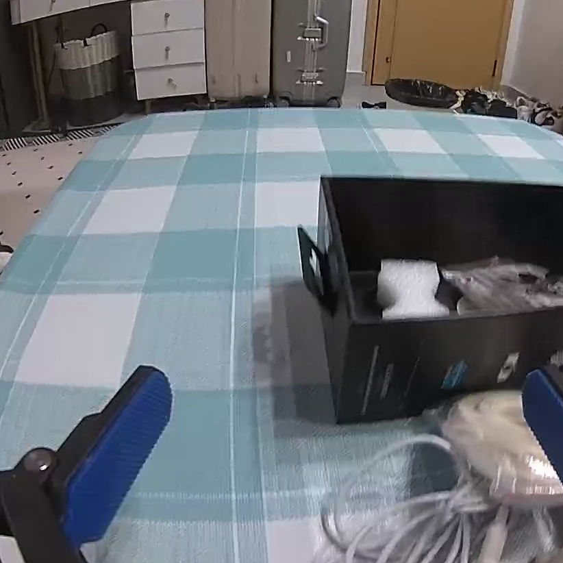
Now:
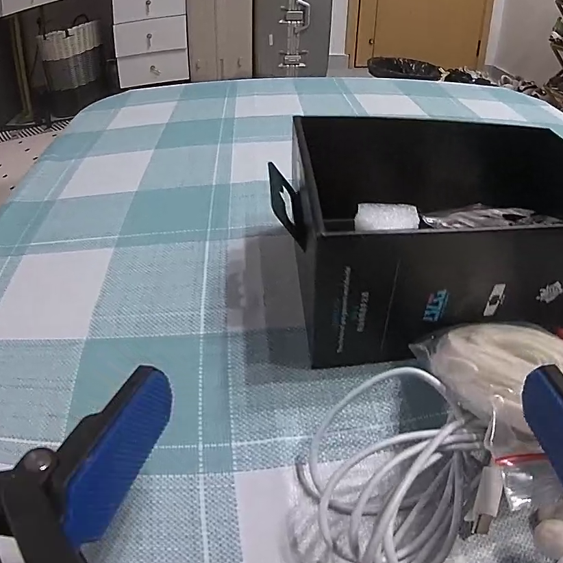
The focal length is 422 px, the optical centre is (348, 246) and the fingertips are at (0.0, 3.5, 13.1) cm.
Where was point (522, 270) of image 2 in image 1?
[535, 339]
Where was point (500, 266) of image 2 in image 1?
[515, 338]
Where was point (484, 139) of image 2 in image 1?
[505, 197]
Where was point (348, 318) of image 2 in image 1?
[373, 386]
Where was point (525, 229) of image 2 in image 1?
[541, 308]
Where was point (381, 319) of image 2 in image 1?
[403, 387]
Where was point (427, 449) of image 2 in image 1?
[442, 510]
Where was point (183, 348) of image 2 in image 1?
[213, 403]
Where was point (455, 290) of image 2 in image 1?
[472, 361]
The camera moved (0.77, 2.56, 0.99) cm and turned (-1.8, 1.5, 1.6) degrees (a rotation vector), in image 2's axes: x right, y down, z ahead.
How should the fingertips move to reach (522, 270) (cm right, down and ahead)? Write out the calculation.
In image 1: (535, 339)
Lens distortion: too large to triangulate
Estimated depth ≈ 16.8 cm
Right of the camera ≈ 7.4 cm
Down from the camera ≈ 1.0 cm
From the fingertips = (right, down, depth) - fingertips = (7.4, 1.0, 16.8) - (0.0, 3.5, 13.1) = (7.4, -2.5, 3.7) cm
Is that point where the fingertips would close? no
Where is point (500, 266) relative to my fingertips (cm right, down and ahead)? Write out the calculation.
In image 1: (515, 338)
Lens distortion: too large to triangulate
Estimated depth ≈ 16.3 cm
Right of the camera ≈ 6.2 cm
Down from the camera ≈ 0.8 cm
From the fingertips = (right, down, depth) - fingertips = (6.2, 0.8, 16.3) - (0.0, 3.5, 13.1) = (6.2, -2.7, 3.2) cm
Is that point where the fingertips would close? no
